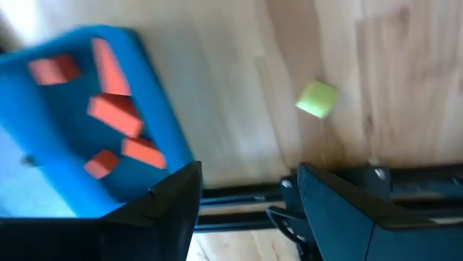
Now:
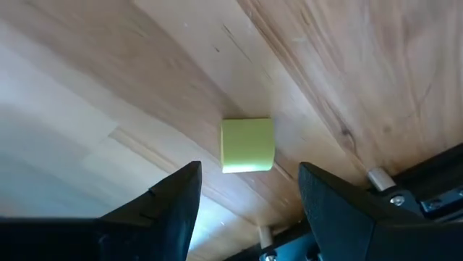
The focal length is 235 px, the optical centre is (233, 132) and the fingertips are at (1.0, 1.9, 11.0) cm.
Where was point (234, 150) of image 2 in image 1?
[308, 97]
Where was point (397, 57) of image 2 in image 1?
[412, 88]
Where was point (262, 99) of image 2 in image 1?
[339, 76]
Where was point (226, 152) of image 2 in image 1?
[304, 96]
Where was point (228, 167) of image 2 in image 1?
[300, 104]
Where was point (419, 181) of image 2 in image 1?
[399, 174]
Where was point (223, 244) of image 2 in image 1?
[255, 169]
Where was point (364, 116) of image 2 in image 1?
[383, 114]
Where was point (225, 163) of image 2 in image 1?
[300, 100]
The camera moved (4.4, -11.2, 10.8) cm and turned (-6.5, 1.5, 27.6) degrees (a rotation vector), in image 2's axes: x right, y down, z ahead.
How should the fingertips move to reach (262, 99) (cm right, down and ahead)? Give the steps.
Same point in image 1: (339, 76)
Lens distortion: small
Corrected for the turn = (339, 76) rotated by (6.5, -1.5, -27.6) degrees = (291, 5)
Parallax in y = 5 − 99 = -94 px
Pixels from centre = 5 − 132 = -127 px
Depth = (focal length × move down − pixels from centre × move ahead) / parallax = (235 × (-11.2) − (-127) × 10.8) / (-94) = (-2632 − (-1371.6)) / (-94) = -1260.4 / (-94) = 13.4 cm
Right of the camera = (x − centre x) × depth / focal length = (262 − 233) × 13.4 / 235 = 1.7 cm
Down from the camera = (y − centre y) × depth / focal length = (99 − 132) × 13.4 / 235 = -1.9 cm
From the fingertips = (right, down, depth) − fingertips = (1.7, -1.9, 13.4) − (1.0, 1.9, 11.0) = (0.7, -3.8, 2.4) cm
If I closed now, would that point be between the fingertips? no
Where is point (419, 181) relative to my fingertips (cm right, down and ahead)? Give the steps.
Same point in image 1: (399, 174)
Lens distortion: small
Corrected for the turn = (399, 174) rotated by (6.5, -1.5, -27.6) degrees = (385, 69)
Parallax in y = 69 − 181 = -112 px
Pixels from centre = 69 − 132 = -63 px
Depth = (focal length × move down − pixels from centre × move ahead) / parallax = (235 × (-11.2) − (-63) × 10.8) / (-112) = (-2632 − (-680.4)) / (-112) = -1951.6 / (-112) = 17.4 cm
Right of the camera ≈ 14.0 cm
Down from the camera ≈ 3.7 cm
From the fingertips = (right, down, depth) − fingertips = (14.0, 3.7, 17.4) − (1.0, 1.9, 11.0) = (13.0, 1.8, 6.4) cm
If I closed now, would that point be between the fingertips? no
